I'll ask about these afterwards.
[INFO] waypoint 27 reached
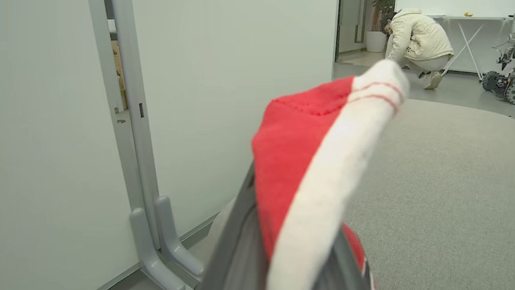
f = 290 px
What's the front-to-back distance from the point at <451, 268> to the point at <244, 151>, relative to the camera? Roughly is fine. 615 mm
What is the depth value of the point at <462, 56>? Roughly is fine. 3181 mm
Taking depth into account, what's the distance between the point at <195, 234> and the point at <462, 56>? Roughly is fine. 3651 mm
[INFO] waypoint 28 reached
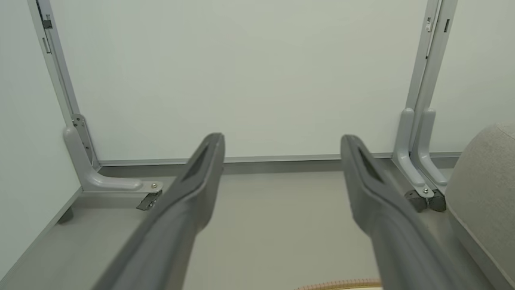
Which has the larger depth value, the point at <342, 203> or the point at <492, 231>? the point at <342, 203>
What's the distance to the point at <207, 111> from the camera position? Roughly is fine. 848 mm
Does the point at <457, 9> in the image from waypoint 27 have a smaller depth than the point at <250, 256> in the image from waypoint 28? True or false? false
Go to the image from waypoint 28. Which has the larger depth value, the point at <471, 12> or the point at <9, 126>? the point at <471, 12>
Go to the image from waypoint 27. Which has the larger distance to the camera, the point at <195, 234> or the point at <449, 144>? the point at <195, 234>
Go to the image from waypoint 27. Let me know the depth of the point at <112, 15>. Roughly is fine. 610 mm
